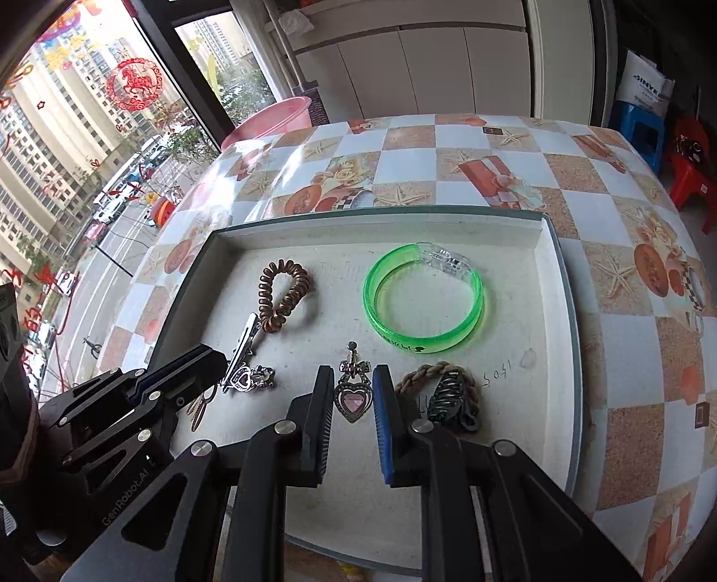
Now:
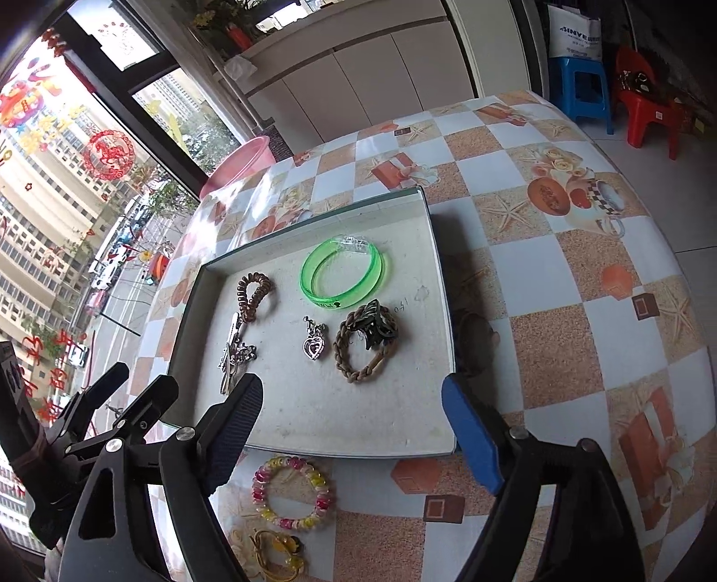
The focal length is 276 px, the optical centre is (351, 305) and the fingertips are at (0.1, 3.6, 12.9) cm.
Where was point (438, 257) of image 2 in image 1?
[573, 324]
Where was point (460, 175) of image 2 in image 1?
[568, 209]
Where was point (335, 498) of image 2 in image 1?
out of view
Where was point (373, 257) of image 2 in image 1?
[477, 292]
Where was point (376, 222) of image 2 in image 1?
[474, 238]
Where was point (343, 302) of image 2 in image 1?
[427, 348]
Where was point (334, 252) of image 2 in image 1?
[412, 262]
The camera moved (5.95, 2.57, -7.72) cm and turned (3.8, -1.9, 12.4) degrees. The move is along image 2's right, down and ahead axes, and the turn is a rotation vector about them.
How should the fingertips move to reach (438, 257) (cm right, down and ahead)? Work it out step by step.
In image 1: (573, 324)
Lens distortion: too large to triangulate
Estimated depth ~ 18.4 cm
Right of the camera ~ 6.1 cm
Down from the camera ~ -3.4 cm
From the fingertips = (right, down, depth) - fingertips = (6.1, -3.4, 18.4) - (0.1, 3.6, 12.9) = (6.0, -7.0, 5.5) cm
Between the fingers? no
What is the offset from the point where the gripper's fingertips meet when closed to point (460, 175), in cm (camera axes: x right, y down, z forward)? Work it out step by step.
In image 1: (568, 209)
Lens distortion: too large to triangulate
Estimated depth ~ 25.3 cm
Right of the camera ~ 11.6 cm
Down from the camera ~ -13.8 cm
From the fingertips = (right, down, depth) - fingertips = (11.6, -13.8, 25.3) - (0.1, 3.6, 12.9) = (11.5, -17.4, 12.4) cm
Between the fingers? no
